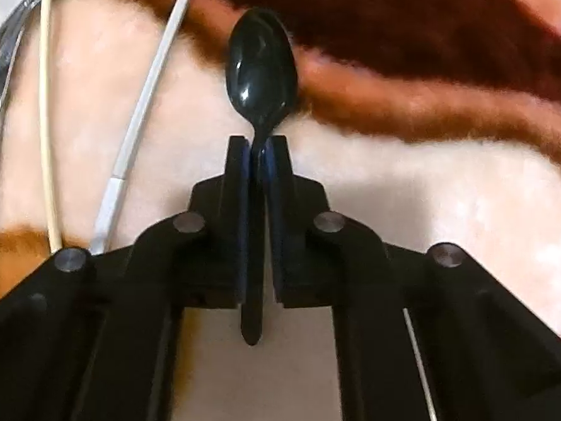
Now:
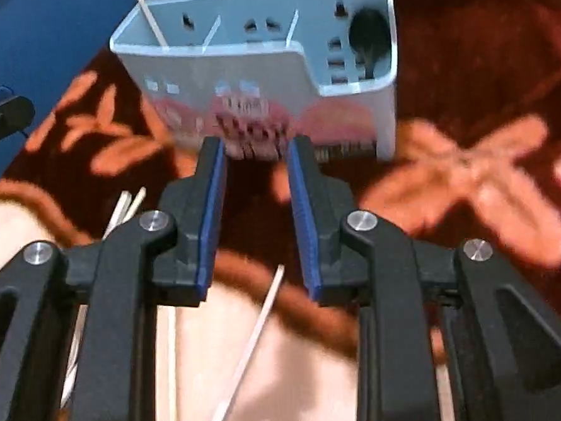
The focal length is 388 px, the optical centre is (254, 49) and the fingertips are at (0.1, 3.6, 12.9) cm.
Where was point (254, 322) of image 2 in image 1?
[155, 48]
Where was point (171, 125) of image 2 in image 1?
out of view
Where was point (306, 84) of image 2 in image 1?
out of view
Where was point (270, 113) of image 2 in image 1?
out of view
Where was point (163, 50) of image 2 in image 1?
out of view
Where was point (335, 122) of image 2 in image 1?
out of view
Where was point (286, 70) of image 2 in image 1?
out of view
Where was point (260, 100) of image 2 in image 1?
out of view
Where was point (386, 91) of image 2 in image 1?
out of view
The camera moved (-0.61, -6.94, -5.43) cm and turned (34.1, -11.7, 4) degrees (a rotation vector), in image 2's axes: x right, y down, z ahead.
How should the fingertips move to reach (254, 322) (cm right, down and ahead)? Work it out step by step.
In image 1: (155, 48)
Lens distortion: too large to triangulate
Depth by eye ~ 17.9 cm
Right of the camera ~ 0.0 cm
Down from the camera ~ 15.4 cm
Offset = (right, down, depth) - fingertips = (0.0, 15.4, 17.9) - (0.1, 3.6, 12.9) = (-0.1, 11.8, 5.0) cm
Between the fingers? no
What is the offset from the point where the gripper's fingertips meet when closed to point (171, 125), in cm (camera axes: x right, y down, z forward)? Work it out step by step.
In image 1: out of view, so can't triangulate
Depth by eye ~ 29.7 cm
Right of the camera ~ -6.5 cm
Down from the camera ~ 6.0 cm
Offset = (right, down, depth) - fingertips = (-6.5, 6.0, 29.7) - (0.1, 3.6, 12.9) = (-6.6, 2.4, 16.8) cm
Between the fingers? no
